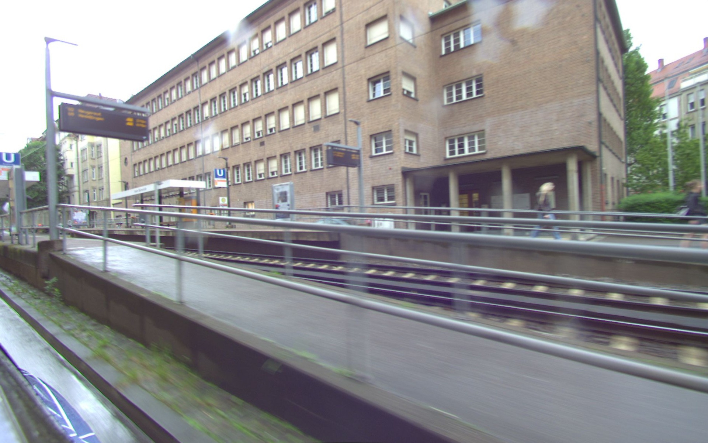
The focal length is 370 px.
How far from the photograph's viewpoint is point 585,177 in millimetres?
18919

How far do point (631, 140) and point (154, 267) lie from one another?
42346 millimetres

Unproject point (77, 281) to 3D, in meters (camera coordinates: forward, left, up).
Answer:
(5.63, 4.16, -0.91)

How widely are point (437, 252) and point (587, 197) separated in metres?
12.6

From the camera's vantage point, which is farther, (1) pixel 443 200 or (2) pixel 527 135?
(1) pixel 443 200

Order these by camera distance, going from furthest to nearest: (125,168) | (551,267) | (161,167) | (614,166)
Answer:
1. (125,168)
2. (161,167)
3. (614,166)
4. (551,267)

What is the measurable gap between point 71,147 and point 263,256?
234 ft

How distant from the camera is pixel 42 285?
7.47m

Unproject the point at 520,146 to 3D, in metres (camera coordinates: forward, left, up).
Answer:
(21.42, -9.98, 4.17)

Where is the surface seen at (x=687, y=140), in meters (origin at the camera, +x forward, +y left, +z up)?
(22.39, -20.63, 4.74)

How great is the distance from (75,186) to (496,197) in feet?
246

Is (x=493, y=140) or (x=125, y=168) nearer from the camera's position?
(x=493, y=140)

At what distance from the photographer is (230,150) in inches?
1306

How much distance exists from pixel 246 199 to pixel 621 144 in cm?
3033

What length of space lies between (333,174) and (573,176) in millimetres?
14024

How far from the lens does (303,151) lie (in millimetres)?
27040

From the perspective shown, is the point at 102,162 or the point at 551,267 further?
the point at 102,162

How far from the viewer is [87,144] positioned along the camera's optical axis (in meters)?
59.1

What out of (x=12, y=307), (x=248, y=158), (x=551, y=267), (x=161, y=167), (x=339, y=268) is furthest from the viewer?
(x=161, y=167)

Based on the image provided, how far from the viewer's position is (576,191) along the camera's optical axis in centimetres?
1593

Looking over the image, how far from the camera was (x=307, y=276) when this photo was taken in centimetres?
949

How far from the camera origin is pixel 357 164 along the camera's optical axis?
47.4ft

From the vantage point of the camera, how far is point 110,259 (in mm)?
6505
